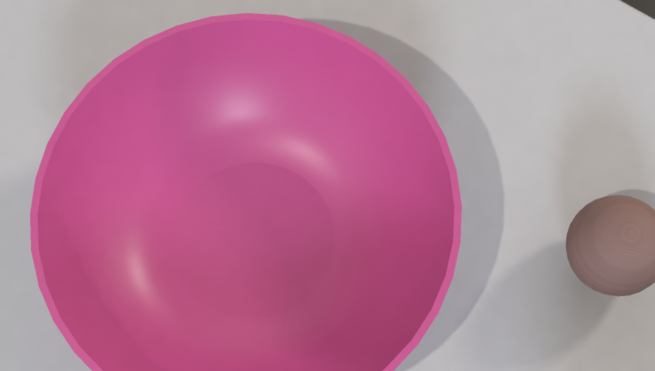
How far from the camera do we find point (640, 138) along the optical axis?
0.49 meters

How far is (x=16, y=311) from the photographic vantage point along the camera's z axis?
0.47 meters

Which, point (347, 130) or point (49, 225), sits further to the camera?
point (347, 130)

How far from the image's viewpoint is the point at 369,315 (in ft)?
1.47

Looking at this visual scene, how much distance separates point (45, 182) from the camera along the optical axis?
431mm

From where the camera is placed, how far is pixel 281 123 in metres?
0.48

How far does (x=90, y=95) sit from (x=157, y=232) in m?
0.07

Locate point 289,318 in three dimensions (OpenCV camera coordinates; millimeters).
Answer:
(-17, 57, 463)

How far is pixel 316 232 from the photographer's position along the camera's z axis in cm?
47.4

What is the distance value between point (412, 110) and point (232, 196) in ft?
0.30

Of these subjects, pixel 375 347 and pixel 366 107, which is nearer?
pixel 375 347

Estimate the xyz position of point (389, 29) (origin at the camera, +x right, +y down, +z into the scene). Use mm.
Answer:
(29, -74, 507)

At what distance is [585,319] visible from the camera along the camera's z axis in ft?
1.53

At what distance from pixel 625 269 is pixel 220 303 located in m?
0.17

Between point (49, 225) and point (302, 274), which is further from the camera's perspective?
point (302, 274)

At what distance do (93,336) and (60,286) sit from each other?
0.02 meters

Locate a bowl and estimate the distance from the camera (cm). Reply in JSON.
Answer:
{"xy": [246, 205], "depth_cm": 47.8}

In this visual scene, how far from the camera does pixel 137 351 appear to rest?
0.44 m
